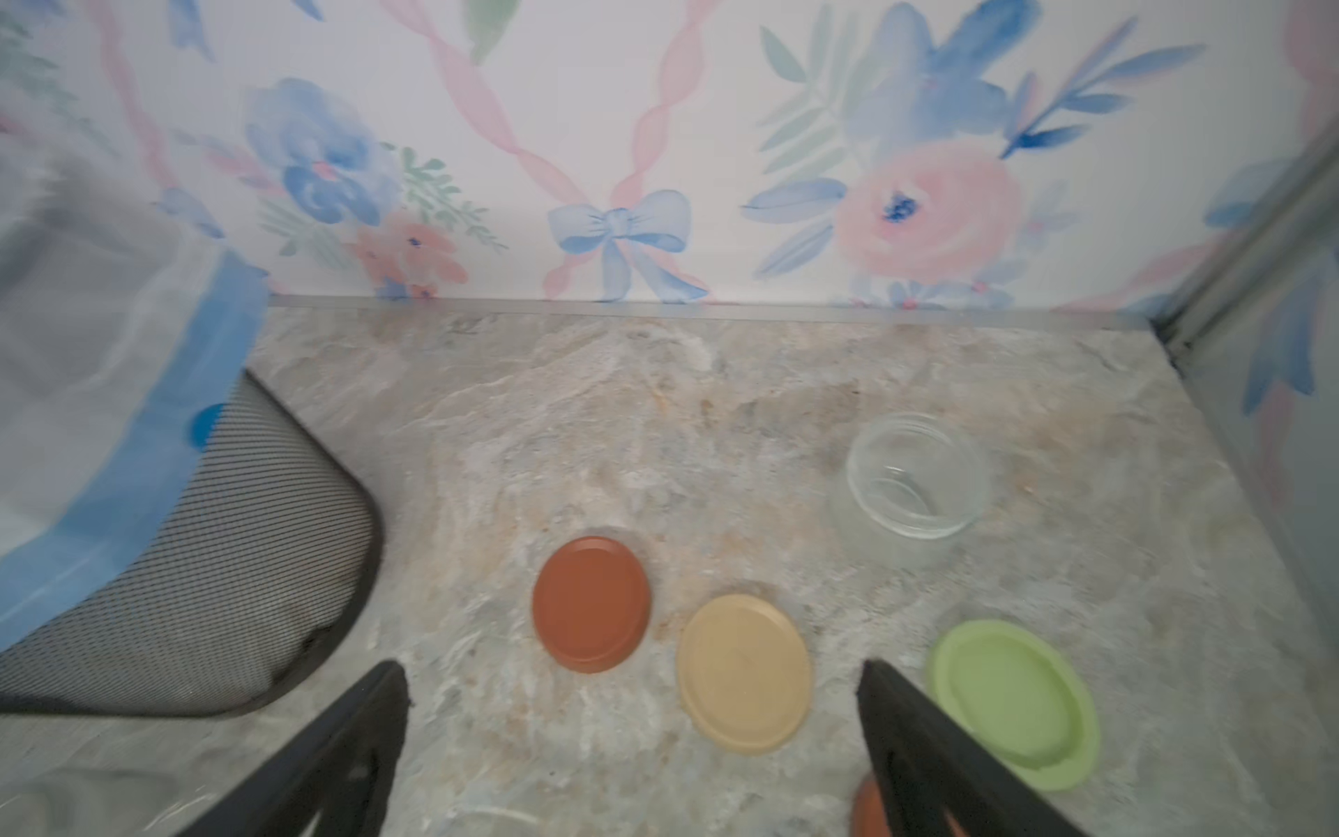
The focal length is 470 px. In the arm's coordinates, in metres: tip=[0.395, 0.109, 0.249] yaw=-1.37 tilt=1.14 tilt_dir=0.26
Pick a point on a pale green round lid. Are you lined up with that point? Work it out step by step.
Pale green round lid: pixel (1014, 703)
Going straight down, the gripper lands at: (691, 774)
Offset right in the image ≈ 0.187 m
Offset up in the image ≈ 0.029 m
Image right, in the arm's axes = (cos(yaw), sin(yaw)) = (cos(-1.37), sin(-1.37)) = (0.199, -0.980)
Image up, in the arm's axes = (-sin(yaw), cos(yaw)) = (0.980, 0.199)
Move = offset right · image right + offset up · image up = 0.187 · (0.199, -0.980) + 0.029 · (0.980, 0.199) = (0.066, -0.177) m
Goal = tip + move = (0.395, 0.109) + (0.066, -0.177) = (0.461, -0.068) m
Length of the move = √(0.066² + (-0.177)²) = 0.189 m
Lined up (within 0.02 m)? 0.189 ≥ 0.02, so no
